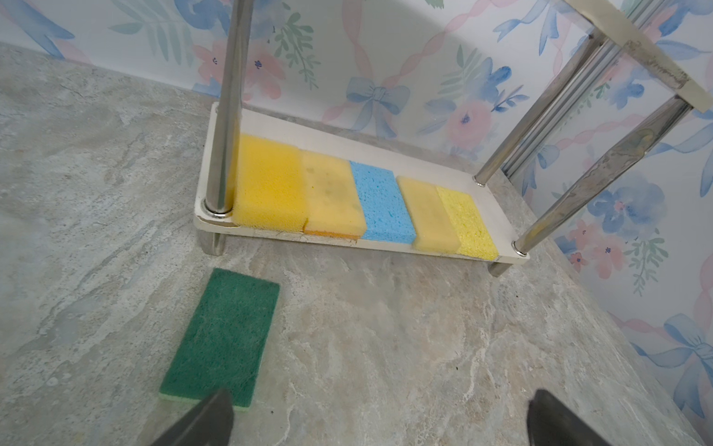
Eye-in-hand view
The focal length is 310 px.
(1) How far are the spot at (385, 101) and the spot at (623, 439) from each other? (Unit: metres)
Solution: approx. 0.688 meters
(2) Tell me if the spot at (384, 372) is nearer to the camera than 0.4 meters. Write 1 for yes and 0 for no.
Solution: 1
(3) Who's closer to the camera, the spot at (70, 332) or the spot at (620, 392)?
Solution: the spot at (70, 332)
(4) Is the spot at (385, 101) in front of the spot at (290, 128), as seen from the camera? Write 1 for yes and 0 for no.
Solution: 0
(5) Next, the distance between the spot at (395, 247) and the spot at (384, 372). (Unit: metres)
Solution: approx. 0.140 meters
